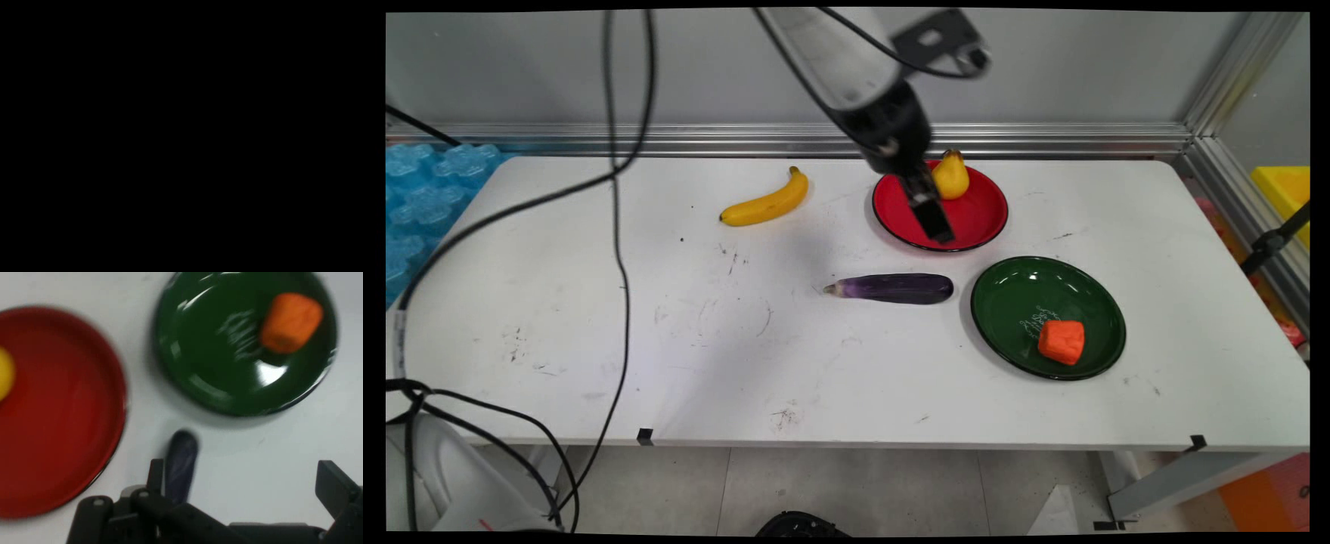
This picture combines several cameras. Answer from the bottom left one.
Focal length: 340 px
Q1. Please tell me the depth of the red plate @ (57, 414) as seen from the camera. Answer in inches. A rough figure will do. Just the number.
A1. 17

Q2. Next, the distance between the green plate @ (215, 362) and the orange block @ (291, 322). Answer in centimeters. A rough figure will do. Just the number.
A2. 10

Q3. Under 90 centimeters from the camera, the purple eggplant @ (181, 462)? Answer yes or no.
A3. Yes

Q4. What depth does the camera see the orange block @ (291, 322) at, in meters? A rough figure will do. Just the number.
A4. 0.39

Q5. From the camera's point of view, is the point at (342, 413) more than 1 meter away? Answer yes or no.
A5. No

